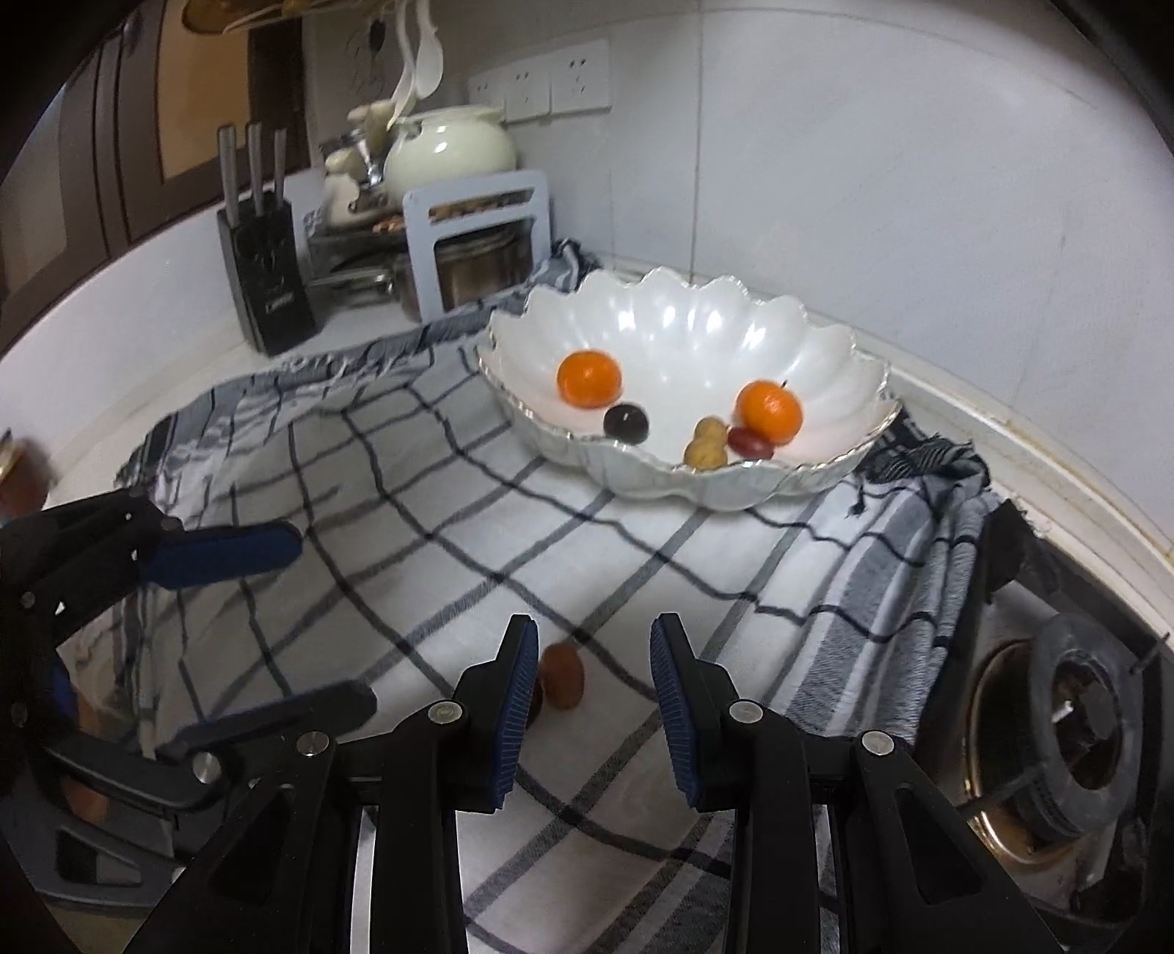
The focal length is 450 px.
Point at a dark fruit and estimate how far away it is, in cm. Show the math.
Position in the image: (626, 424)
Endpoints: (603, 422), (648, 425)
Size in the image = √((648 - 603)² + (425 - 422)²) = 45 px
Actual size ≈ 2.9 cm
Distance = focal length × actual size / size in the image = 450 × 2.9 / 45 = 29.0 cm
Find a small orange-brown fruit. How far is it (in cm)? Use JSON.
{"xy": [563, 674], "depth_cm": 17.8}
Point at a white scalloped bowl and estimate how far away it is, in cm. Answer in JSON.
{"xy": [843, 352], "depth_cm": 30.5}
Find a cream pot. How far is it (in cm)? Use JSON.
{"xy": [451, 150], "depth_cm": 35.8}
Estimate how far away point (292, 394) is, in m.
0.38
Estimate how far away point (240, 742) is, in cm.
6.6
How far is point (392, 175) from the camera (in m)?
0.38
